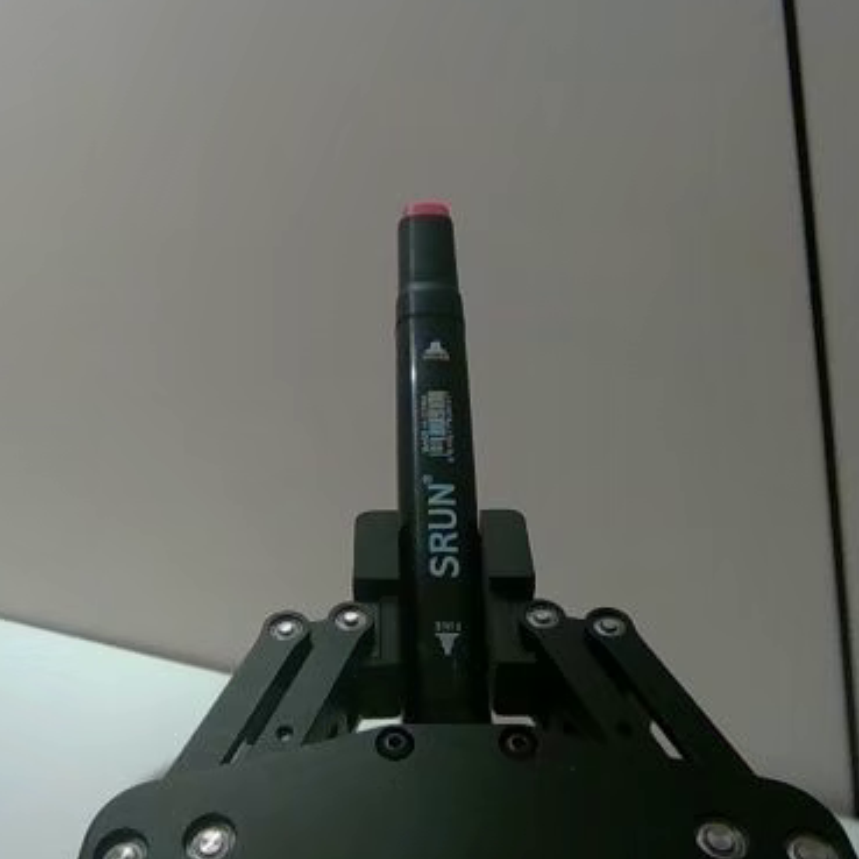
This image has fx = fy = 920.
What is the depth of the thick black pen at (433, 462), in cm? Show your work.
Real span ≈ 1.3 cm
Edges: (400, 463), (474, 461)
Span in the image = √((474 − 400)² + (463 − 461)²) = 74 px
Depth = focal length × real span / span in the image = 920 × 1.3 / 74 = 16.2 cm
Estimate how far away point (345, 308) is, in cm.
44.0
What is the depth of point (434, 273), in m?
0.18
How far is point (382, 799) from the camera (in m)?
0.11
